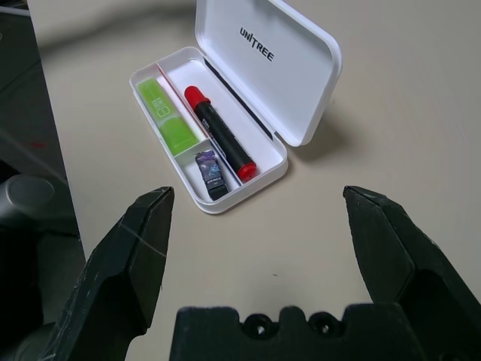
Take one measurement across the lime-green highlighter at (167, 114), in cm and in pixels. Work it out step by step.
Actual size ≈ 2.3 cm
Endpoints: (155, 122), (175, 109)
Size in pixels = √((175 − 155)² + (122 − 109)²) = 24 px
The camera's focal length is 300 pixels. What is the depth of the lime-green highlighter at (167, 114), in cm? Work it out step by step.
Depth = focal length × actual size / size in pixels = 300 × 2.3 / 24 = 28.8 cm
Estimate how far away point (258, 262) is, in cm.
21.6
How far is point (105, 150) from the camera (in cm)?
29.5
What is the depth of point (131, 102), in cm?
32.4
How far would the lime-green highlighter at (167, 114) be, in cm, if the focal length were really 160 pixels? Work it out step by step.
Depth = focal length × actual size / size in pixels = 160 × 2.3 / 24 = 15.3 cm
